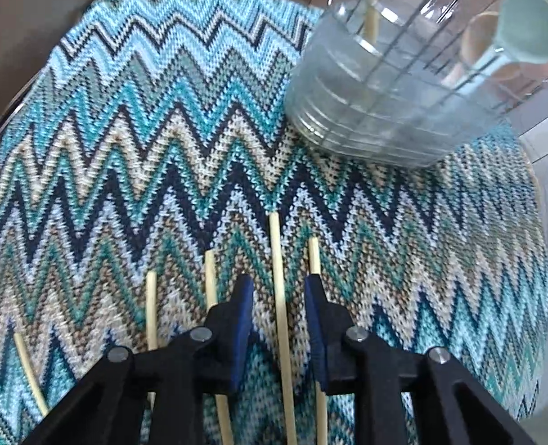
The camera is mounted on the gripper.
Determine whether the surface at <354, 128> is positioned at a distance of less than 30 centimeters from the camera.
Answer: yes
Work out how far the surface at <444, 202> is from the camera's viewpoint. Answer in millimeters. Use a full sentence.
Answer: The surface at <444, 202> lies at roughly 206 millimeters from the camera.
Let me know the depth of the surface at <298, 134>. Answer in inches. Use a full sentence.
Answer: Along the camera's viewing axis, the surface at <298, 134> is 7.5 inches out.
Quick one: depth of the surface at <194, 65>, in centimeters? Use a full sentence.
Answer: The surface at <194, 65> lies at roughly 18.8 centimeters from the camera.
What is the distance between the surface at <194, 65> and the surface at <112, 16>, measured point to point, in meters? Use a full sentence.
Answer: The distance separating the surface at <194, 65> and the surface at <112, 16> is roughly 0.127 meters.
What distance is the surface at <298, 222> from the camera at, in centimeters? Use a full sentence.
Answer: From where the picture was taken, the surface at <298, 222> is about 17.1 centimeters away.
